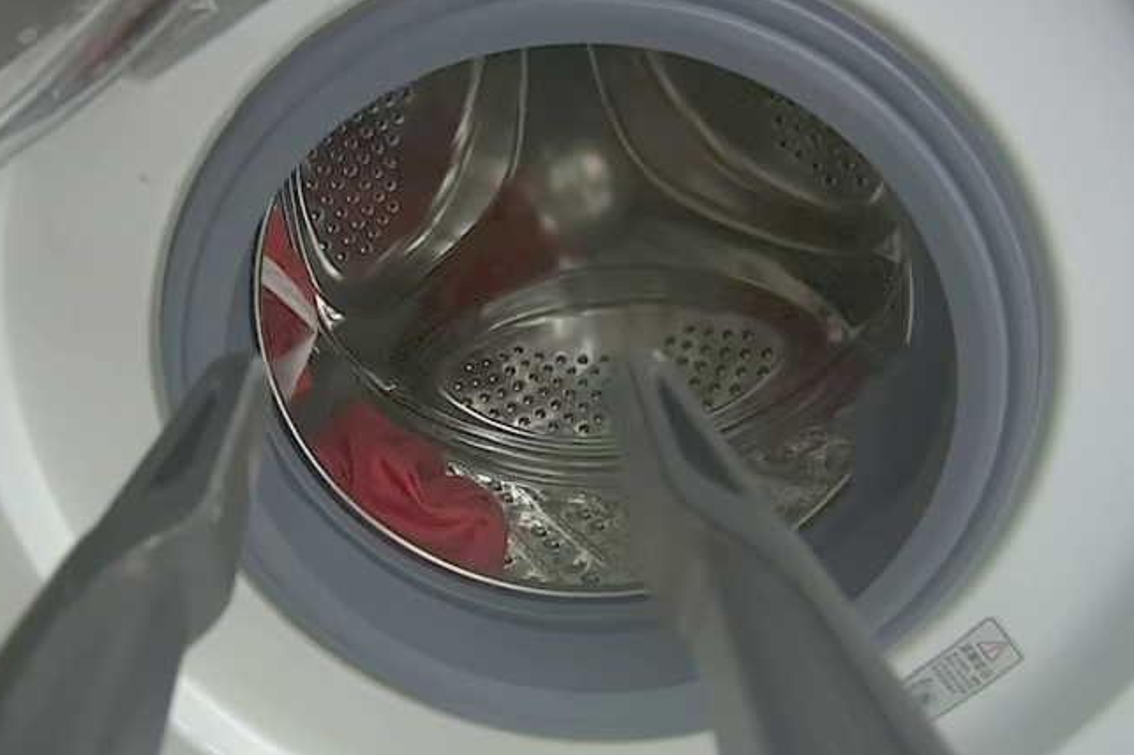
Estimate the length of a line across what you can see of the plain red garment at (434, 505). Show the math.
Physical span ≈ 15.4 cm
Opposite edges: (328, 425), (504, 558)
Span in the image = √((504 - 328)² + (558 - 425)²) = 221 px
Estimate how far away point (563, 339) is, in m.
0.770
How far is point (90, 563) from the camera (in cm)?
7.9
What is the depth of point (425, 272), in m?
0.764
